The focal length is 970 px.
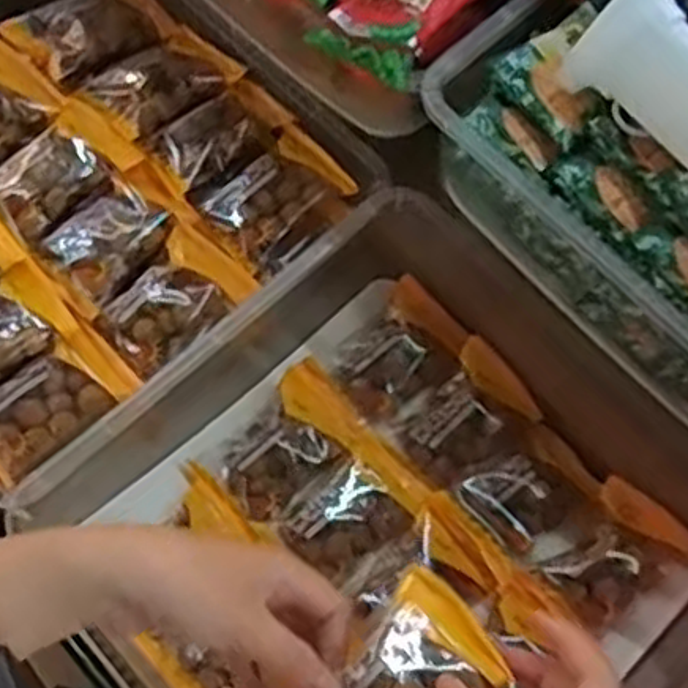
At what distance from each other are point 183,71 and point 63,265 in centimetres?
15.0

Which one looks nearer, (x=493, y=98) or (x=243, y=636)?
(x=243, y=636)

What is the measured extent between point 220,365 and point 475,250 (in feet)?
0.562

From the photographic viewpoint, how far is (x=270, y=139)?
60.2 cm

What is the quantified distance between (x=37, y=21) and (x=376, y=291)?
27.5 centimetres

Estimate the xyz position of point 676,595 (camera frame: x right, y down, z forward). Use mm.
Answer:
(187, 143, 556)

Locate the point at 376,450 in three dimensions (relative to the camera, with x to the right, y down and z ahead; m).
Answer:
(0.019, 0.064, 0.579)

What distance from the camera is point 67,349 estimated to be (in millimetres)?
541

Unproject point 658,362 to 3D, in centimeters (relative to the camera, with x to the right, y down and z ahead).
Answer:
(16.3, 1.0, 52.0)

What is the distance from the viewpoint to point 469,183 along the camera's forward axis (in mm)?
550

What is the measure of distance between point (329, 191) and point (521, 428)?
0.185 meters

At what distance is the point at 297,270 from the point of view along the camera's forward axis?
55.3cm

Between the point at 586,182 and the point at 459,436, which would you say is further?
the point at 459,436

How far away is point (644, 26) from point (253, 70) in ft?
0.809

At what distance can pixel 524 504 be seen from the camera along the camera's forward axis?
56.9cm

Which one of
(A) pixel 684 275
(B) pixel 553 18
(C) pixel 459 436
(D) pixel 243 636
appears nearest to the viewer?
(D) pixel 243 636

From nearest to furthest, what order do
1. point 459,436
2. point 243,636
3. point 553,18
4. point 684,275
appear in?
point 243,636
point 684,275
point 553,18
point 459,436

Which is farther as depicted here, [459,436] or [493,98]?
[459,436]

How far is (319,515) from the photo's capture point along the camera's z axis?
547mm

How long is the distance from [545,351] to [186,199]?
0.237m

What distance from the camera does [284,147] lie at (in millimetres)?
601

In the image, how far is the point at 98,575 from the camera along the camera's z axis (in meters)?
0.372

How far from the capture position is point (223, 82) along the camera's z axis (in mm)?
615
